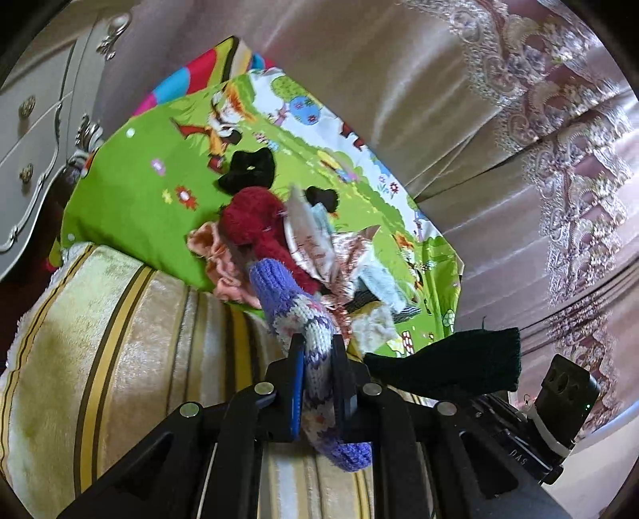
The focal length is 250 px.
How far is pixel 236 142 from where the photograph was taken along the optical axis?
0.358 meters

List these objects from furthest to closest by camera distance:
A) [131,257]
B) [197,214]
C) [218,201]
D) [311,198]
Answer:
[311,198] → [218,201] → [197,214] → [131,257]

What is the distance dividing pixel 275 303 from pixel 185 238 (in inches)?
6.26

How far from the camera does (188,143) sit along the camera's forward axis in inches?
10.49

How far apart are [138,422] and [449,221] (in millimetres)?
997

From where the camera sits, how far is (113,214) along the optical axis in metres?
0.167

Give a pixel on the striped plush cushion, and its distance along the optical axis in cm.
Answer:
(120,339), 10.8 cm

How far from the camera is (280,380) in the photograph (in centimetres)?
8.4

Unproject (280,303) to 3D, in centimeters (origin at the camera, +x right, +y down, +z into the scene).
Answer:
(-1.8, 1.5, 12.7)

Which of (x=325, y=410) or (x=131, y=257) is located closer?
(x=325, y=410)

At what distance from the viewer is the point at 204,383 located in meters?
0.123

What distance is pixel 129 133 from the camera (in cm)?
17.0

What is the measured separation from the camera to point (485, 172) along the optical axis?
61.0 cm

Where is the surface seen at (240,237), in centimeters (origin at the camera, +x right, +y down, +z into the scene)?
(-6.6, -3.4, 21.2)

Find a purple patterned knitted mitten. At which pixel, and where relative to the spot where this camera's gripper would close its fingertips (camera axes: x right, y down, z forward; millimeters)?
(297, 315), offset (-8, -15, -12)

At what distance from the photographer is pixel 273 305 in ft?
0.427

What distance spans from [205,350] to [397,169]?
0.802m

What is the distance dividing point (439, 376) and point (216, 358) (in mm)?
155

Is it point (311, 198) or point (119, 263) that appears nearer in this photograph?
point (119, 263)
